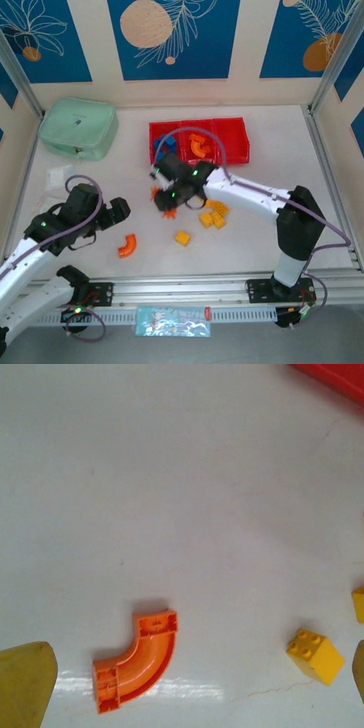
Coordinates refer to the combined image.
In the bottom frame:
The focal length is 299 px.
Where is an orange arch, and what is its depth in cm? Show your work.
Position in the image: (136, 660)
Opposite edges: (97, 707), (174, 611)
Apparent span = √((174 − 97)² + (707 − 611)²) = 123 px
Actual span ≈ 8.5 cm
Distance from the camera = focal length × actual span / apparent span = 299 × 8.5 / 123 = 20.7 cm
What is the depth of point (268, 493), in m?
0.291
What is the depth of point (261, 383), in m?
0.290
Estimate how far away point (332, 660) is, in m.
0.284
